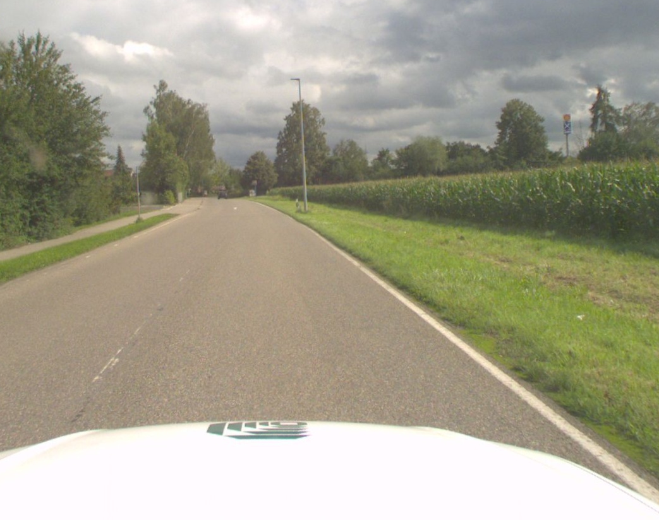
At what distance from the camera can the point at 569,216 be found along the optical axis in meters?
18.2

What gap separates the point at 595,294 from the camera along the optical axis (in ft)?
28.6

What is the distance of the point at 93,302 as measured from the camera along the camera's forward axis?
8.21 m

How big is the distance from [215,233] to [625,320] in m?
16.0

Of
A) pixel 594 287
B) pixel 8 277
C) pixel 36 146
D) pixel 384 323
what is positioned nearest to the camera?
pixel 384 323

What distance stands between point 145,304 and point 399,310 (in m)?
3.28

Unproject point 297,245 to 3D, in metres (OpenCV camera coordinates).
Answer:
(-0.96, -0.41, 16.34)

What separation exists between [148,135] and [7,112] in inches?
1894

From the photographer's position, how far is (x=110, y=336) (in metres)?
6.33

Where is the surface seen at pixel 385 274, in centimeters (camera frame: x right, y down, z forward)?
(84, 21, 1056)

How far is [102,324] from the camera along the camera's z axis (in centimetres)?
687

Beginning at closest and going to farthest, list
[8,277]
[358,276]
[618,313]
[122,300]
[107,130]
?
[618,313]
[122,300]
[358,276]
[8,277]
[107,130]

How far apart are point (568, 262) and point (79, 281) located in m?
8.68

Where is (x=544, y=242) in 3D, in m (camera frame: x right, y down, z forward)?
(4.74, -0.46, 14.75)

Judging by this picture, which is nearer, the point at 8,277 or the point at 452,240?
the point at 8,277

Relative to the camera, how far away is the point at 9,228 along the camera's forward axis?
22.6 metres

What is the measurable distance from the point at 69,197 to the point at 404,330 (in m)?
28.4

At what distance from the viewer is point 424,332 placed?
656 cm

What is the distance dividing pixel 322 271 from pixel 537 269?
3.57 metres

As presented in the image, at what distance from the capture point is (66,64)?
28155 millimetres

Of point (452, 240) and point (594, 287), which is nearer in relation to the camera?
point (594, 287)

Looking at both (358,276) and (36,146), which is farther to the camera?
(36,146)

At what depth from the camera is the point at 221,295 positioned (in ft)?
28.5
